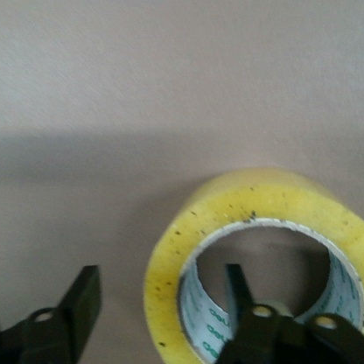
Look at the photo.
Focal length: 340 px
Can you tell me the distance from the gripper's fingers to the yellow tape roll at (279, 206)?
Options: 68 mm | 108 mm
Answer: 68 mm
